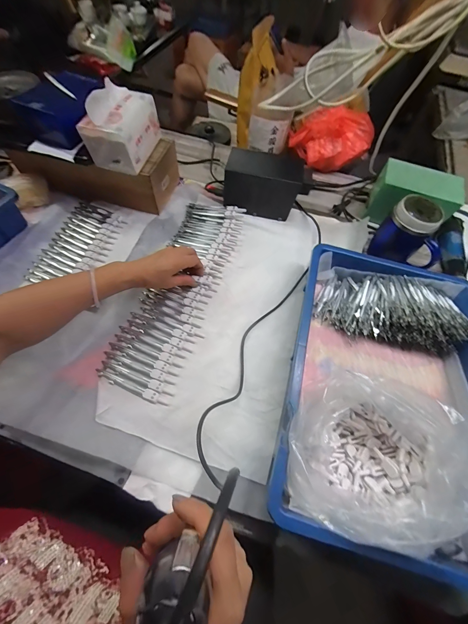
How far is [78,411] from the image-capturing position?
380mm

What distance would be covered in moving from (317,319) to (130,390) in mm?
345

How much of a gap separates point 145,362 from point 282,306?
268 millimetres

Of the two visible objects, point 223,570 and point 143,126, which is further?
point 143,126

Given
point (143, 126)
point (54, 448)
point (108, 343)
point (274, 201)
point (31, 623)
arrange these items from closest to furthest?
1. point (31, 623)
2. point (54, 448)
3. point (108, 343)
4. point (143, 126)
5. point (274, 201)

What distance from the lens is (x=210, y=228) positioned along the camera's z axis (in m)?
0.581

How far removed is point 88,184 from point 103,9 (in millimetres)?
1465

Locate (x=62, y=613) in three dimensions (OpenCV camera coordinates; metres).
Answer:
(-0.147, 0.259, 0.226)

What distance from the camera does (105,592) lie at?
0.251m

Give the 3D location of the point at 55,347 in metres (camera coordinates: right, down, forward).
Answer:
(-0.302, 0.060, 0.448)

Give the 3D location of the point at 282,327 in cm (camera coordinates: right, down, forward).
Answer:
(9.0, 2.9, 48.5)

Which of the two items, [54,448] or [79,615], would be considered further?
[54,448]

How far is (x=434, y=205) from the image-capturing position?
488mm

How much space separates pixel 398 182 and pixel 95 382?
695 mm

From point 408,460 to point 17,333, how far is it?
54.3cm

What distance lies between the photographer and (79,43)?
1.162m

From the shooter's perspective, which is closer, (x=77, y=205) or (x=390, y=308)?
(x=390, y=308)

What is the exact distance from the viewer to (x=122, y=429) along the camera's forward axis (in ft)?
1.233

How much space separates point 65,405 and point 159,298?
0.227 metres

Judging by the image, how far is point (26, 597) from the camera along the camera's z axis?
0.722 feet

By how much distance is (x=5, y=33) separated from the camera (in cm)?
135.8

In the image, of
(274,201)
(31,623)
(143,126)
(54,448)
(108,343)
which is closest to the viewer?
(31,623)

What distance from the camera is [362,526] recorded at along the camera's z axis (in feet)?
0.929
